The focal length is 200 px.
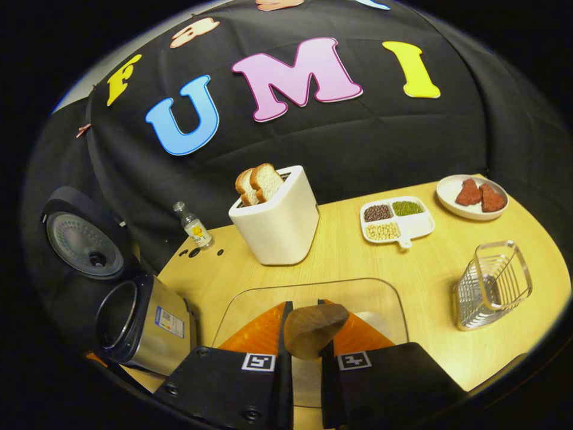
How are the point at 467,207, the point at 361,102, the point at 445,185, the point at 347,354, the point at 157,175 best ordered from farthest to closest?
the point at 157,175 → the point at 361,102 → the point at 445,185 → the point at 467,207 → the point at 347,354

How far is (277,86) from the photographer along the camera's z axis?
0.457 metres

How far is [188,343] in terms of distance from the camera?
22.5cm

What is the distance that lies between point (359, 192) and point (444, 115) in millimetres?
501

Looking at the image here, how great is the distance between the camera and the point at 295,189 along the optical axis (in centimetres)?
39.7

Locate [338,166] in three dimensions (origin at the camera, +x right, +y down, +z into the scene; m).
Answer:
(0.164, -0.180, 0.587)

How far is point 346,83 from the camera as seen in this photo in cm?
43.1

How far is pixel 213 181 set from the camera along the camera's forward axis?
650 millimetres

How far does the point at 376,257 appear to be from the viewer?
1.063 ft

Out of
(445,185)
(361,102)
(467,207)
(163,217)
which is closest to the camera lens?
(467,207)

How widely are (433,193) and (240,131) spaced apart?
1.998ft

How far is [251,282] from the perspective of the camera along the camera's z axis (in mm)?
394

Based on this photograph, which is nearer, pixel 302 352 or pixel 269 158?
pixel 302 352

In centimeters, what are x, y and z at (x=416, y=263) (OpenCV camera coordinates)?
(22.4, 9.6, 26.8)

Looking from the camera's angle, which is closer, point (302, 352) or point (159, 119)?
point (302, 352)

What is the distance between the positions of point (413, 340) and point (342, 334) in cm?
18.9

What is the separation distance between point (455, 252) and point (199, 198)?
2.629ft

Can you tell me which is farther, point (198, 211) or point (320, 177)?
point (198, 211)

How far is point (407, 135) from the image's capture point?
0.498 m

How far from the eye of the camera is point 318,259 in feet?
1.265

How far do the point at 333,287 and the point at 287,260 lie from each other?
12.3 cm

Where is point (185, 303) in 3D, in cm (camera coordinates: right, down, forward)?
(-21.4, 20.2, 31.8)

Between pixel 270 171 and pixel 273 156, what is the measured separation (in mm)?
225
